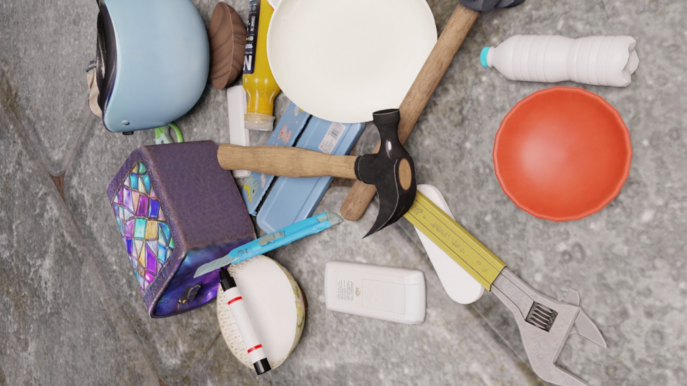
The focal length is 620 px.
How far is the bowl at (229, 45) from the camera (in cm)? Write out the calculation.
Edge pixels: (222, 1), (222, 89)
Real size ≈ 12.3 cm
Size in pixels = 89 - 1 = 88 px
Depth = focal length * real size / size in pixels = 620 * 12.3 / 88 = 86.7 cm
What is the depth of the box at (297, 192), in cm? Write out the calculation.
Edge pixels: (257, 226), (365, 123)
Real size ≈ 19.0 cm
Size in pixels = sqrt((365 - 257)^2 + (226 - 123)^2) = 149 px
Depth = focal length * real size / size in pixels = 620 * 19.0 / 149 = 79.1 cm
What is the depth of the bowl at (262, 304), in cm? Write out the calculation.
Edge pixels: (253, 257), (253, 368)
Real size ≈ 14.3 cm
Size in pixels = 368 - 257 = 111 px
Depth = focal length * real size / size in pixels = 620 * 14.3 / 111 = 79.9 cm
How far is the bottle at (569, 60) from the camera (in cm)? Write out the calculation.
Edge pixels: (480, 59), (639, 61)
Real size ≈ 14.7 cm
Size in pixels = sqrt((639 - 480)^2 + (61 - 59)^2) = 159 px
Depth = focal length * real size / size in pixels = 620 * 14.7 / 159 = 57.3 cm
